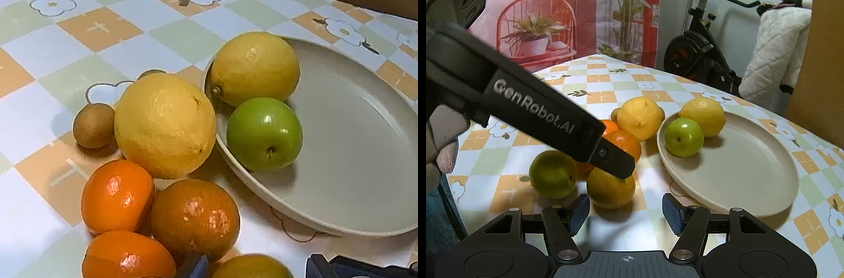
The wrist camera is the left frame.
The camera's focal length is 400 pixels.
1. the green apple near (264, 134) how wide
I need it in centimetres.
4.6 cm.
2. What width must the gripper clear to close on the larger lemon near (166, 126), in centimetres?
5.8 cm.
